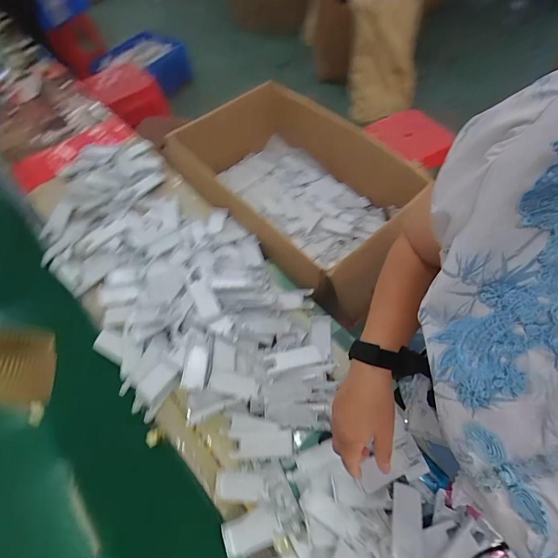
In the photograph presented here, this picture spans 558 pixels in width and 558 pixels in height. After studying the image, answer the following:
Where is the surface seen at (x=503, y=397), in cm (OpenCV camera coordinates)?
(15.4, 8.2, 23.9)

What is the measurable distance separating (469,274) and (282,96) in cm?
81.6

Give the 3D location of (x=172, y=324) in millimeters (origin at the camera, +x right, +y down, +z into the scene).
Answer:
(-196, 84, 641)

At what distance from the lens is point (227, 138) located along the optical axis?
3.237 ft

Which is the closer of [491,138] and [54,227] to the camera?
[491,138]

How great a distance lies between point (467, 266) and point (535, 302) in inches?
1.72

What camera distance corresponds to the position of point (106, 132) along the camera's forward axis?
1014 mm

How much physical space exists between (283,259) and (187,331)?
9.08 inches

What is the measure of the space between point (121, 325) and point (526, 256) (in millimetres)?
644

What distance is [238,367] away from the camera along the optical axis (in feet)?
2.018

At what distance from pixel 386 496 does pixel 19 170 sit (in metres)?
1.185

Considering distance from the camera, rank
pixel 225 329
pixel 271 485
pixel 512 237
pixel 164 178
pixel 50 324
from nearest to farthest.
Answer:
pixel 512 237 < pixel 271 485 < pixel 225 329 < pixel 164 178 < pixel 50 324

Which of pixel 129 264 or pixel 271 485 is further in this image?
pixel 129 264

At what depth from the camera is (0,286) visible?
104.4 centimetres

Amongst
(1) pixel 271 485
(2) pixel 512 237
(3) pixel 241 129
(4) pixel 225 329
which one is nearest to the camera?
(2) pixel 512 237

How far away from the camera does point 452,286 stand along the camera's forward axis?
248mm

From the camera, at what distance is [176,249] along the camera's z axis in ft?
2.380

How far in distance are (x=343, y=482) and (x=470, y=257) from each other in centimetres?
42.1

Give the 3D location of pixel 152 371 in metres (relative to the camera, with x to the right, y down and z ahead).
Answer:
(-0.223, 0.164, 0.616)

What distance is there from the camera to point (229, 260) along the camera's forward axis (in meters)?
0.700

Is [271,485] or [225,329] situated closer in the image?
[271,485]

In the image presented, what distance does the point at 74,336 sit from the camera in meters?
1.167

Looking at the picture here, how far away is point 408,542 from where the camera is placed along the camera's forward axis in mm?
469
